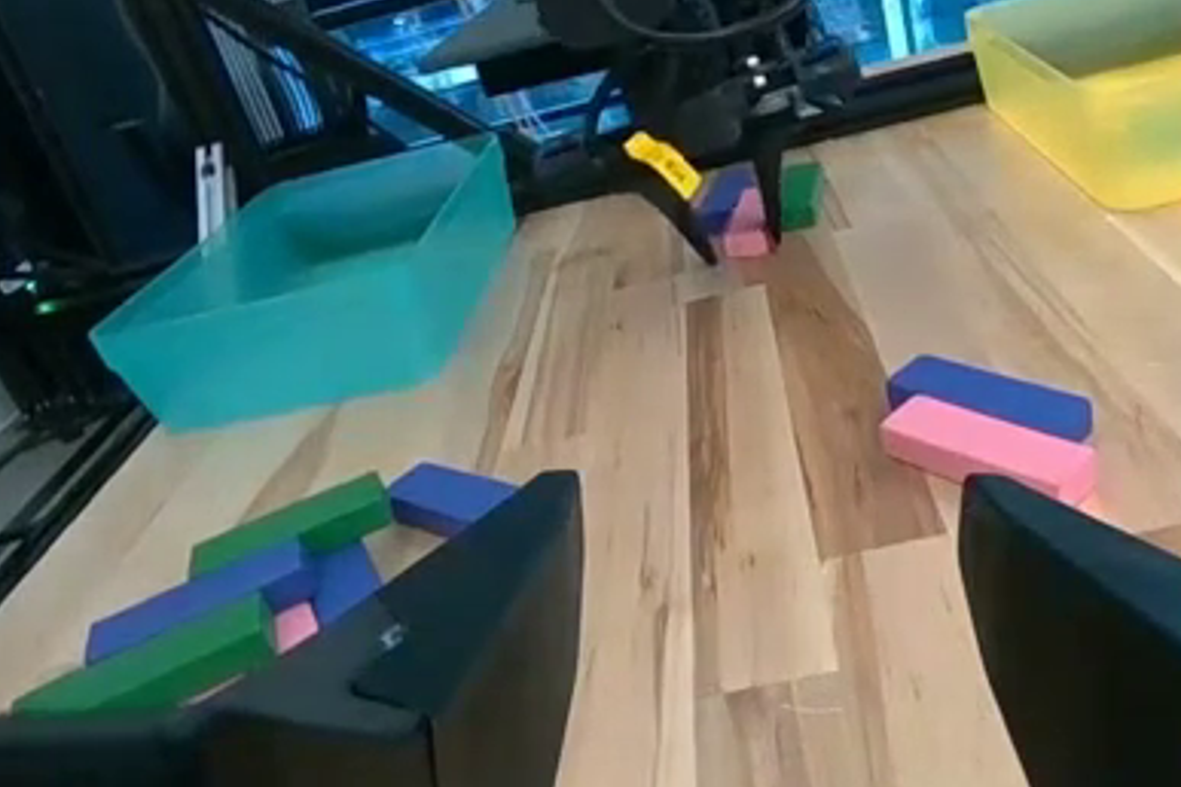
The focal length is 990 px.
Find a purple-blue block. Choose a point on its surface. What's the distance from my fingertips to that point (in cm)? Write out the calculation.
Where the fingertips would meet: pixel (803, 511), depth ≈ 10.9 cm
Purple-blue block: pixel (273, 571), depth ≈ 35.3 cm
Ahead = object depth - fingertip depth = 35.3 - 10.9 = 24.4 cm
Right of the fingertips ≈ -16.6 cm
Down from the fingertips ≈ 6.4 cm
Total distance = √(ahead² + right² + down²) = √(24.4² + (-16.6)² + 6.4²) = 30.2 cm
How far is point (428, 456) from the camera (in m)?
0.460
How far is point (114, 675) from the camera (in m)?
0.321
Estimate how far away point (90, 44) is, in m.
2.528
